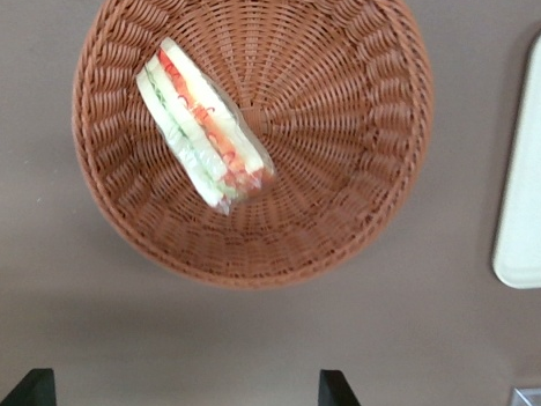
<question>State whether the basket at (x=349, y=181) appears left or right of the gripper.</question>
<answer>right</answer>
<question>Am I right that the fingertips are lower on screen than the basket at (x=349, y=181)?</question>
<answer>yes</answer>
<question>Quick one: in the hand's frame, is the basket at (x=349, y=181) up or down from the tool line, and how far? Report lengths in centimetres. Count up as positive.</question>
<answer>5.7</answer>
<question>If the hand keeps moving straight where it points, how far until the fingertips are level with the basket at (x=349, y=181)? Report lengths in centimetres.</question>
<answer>27.3</answer>
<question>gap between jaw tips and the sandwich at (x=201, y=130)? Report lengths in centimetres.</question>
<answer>20.1</answer>
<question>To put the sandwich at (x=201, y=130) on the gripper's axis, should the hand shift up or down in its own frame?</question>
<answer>up</answer>
